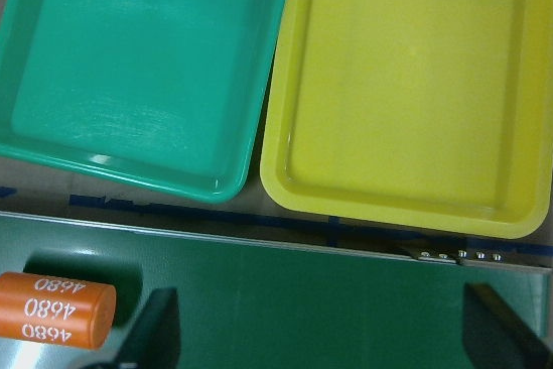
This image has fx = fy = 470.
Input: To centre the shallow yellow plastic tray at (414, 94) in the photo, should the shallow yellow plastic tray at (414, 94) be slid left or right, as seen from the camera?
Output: left
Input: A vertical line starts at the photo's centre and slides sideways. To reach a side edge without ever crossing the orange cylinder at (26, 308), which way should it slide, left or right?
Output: right
